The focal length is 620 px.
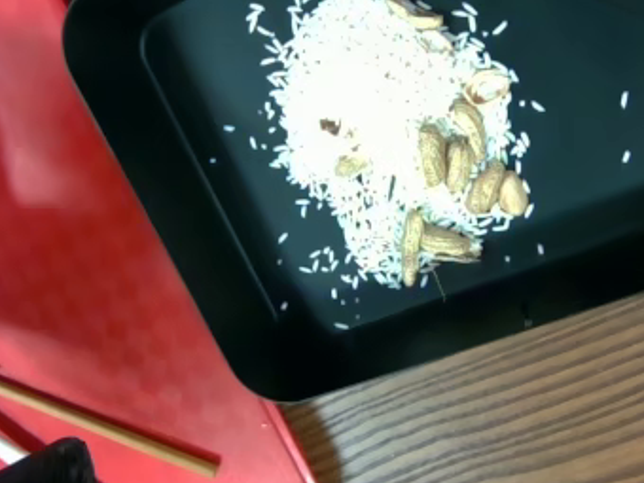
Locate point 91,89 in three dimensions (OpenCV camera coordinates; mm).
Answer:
(-91, -60, 256)

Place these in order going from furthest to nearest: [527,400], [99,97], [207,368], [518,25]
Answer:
1. [207,368]
2. [527,400]
3. [99,97]
4. [518,25]

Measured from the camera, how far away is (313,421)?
32.4 centimetres

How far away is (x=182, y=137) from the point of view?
11.39 inches

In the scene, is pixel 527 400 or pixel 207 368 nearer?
pixel 527 400

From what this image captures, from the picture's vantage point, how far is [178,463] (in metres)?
0.348

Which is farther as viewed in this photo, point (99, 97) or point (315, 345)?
point (315, 345)

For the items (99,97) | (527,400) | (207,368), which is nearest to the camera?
(99,97)

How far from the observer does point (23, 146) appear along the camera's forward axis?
315 millimetres

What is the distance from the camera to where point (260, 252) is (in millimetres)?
298

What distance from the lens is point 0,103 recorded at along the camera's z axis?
31.1cm

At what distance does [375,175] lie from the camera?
10.55 inches

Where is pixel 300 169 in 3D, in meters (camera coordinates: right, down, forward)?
(-0.009, -0.032, 0.278)

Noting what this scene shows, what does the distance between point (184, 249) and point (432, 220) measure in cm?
10.8

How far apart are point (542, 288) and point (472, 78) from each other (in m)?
0.093

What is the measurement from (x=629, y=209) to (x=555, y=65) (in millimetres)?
68

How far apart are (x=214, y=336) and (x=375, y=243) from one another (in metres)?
0.082

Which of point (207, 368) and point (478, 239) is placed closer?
point (478, 239)

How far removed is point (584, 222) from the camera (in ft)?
0.830

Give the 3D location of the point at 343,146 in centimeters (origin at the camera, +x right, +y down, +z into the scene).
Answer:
(1.0, -4.1, 26.8)

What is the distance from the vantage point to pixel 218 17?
0.268 m

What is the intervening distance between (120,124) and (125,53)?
35mm

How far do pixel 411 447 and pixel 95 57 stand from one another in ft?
0.768
